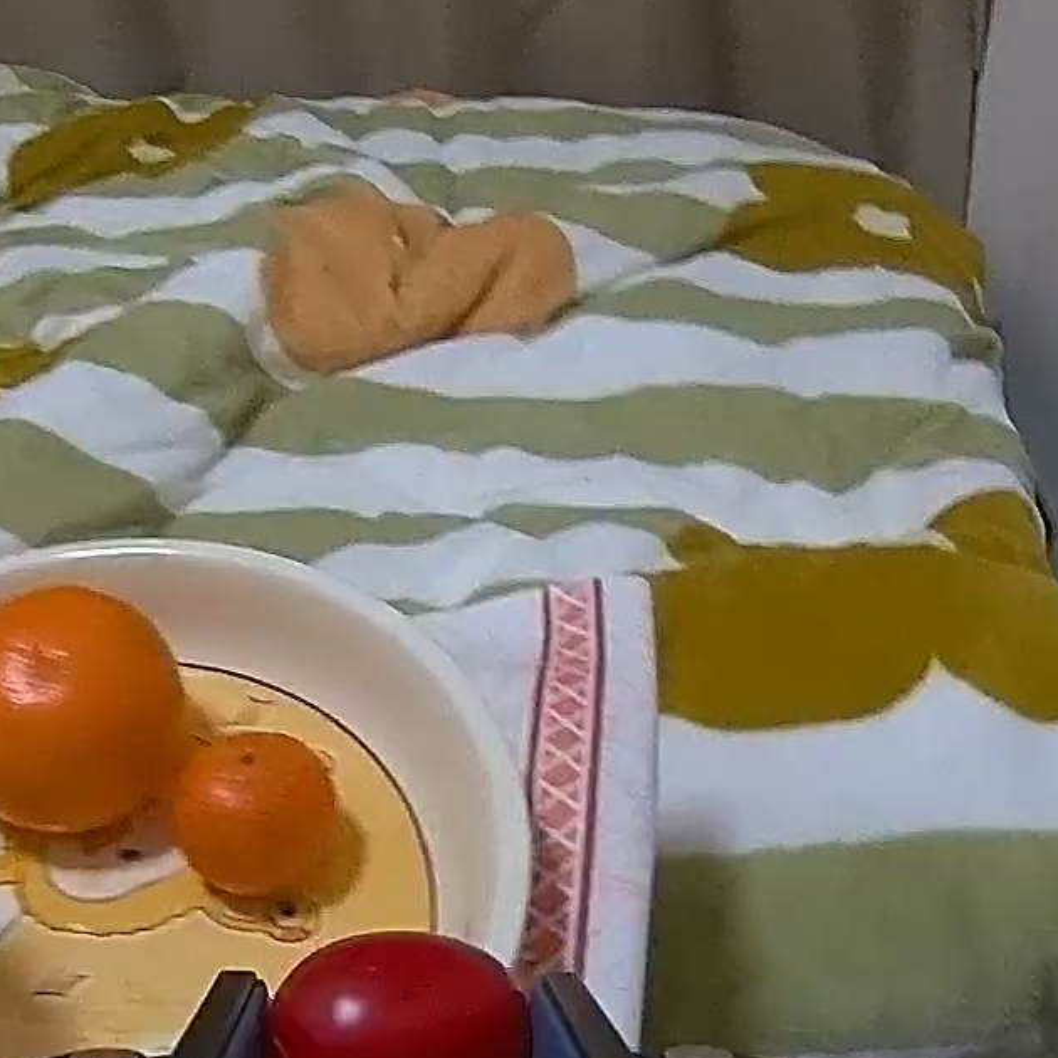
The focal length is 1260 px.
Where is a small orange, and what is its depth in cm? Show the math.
Pixel: (259, 811)
Endpoints: (170, 814), (340, 814)
Span in the image = 340 − 170 = 170 px
Real span ≈ 3.7 cm
Depth = focal length × real span ÷ span in the image = 1260 × 3.7 ÷ 170 = 27.4 cm
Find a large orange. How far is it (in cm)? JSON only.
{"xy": [66, 709], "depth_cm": 27.0}
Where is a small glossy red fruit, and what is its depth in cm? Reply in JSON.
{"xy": [397, 1053], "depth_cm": 13.1}
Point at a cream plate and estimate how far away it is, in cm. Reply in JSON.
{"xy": [508, 833], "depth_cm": 25.0}
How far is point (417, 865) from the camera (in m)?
0.28
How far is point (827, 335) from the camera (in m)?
0.76
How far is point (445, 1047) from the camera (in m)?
0.13
